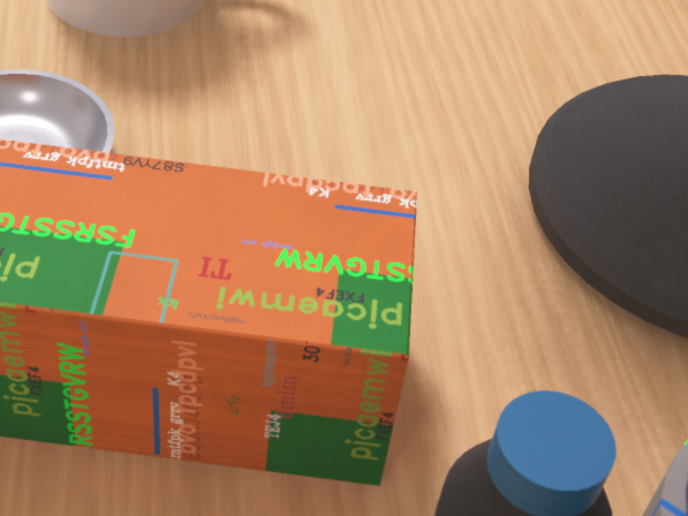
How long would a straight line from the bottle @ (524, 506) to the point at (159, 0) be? 35.5 cm
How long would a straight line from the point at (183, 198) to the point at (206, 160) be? 12.5 cm
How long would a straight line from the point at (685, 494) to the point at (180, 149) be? 31.4 cm
